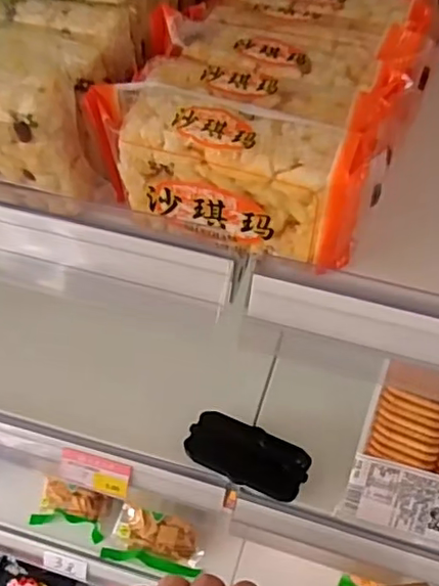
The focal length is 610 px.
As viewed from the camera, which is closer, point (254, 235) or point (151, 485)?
point (254, 235)

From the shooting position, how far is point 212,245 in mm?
325

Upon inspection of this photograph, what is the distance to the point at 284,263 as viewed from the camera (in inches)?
12.36

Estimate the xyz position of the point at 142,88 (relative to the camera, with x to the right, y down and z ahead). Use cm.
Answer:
(-3.6, -9.5, 29.1)

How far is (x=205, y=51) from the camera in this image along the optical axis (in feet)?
1.06

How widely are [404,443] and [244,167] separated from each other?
32.1 cm

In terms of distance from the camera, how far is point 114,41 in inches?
12.48

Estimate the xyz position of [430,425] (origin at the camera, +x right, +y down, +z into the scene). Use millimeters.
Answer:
(174, 110, 492)

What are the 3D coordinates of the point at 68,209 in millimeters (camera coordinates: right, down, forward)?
(-81, -45, 333)

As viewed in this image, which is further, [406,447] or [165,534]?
[165,534]

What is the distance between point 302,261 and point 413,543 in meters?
0.33

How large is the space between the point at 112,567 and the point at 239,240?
736mm

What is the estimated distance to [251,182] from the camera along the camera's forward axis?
0.28 m

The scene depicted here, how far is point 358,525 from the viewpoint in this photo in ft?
1.69

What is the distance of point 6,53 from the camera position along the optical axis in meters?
0.30

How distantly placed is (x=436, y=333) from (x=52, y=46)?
0.25 metres

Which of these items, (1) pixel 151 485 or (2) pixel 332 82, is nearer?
(2) pixel 332 82

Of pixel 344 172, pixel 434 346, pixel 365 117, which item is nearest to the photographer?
pixel 344 172

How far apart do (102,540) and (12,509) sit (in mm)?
150

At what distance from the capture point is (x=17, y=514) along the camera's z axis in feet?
3.01

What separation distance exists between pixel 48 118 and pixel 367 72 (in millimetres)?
160

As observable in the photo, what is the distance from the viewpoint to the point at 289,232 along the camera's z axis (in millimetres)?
301

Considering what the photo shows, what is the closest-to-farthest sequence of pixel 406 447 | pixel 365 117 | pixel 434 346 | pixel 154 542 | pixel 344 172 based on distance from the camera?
pixel 344 172 < pixel 365 117 < pixel 434 346 < pixel 406 447 < pixel 154 542
